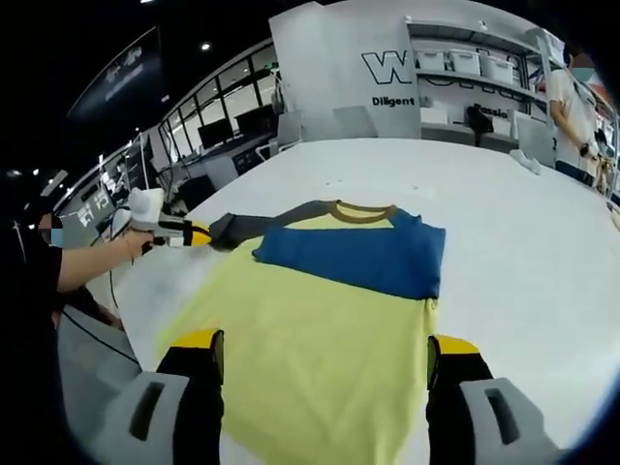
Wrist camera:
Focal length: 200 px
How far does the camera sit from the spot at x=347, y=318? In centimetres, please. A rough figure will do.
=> 22 cm
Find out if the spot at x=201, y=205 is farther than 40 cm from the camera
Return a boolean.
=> True
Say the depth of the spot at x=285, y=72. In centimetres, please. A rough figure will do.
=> 185 cm
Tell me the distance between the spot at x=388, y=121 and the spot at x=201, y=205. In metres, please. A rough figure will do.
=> 2.38 m
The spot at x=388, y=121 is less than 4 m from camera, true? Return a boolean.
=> True
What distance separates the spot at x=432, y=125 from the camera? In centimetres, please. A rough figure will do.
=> 147 cm
